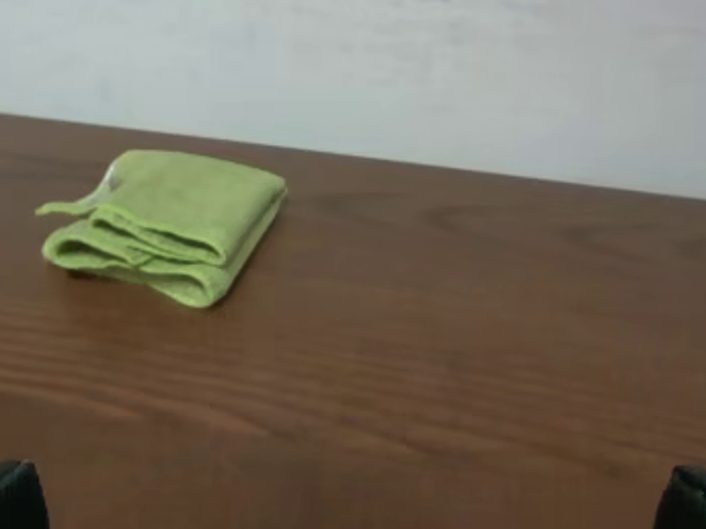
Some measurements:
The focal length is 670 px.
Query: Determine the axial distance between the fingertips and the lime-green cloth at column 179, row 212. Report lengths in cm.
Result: Close to 32.3 centimeters.
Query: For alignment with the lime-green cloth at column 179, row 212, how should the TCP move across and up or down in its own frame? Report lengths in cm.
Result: Go 10.6 centimeters to the left and 8.6 centimeters down.
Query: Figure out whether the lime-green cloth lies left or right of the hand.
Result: It's left for the lime-green cloth.
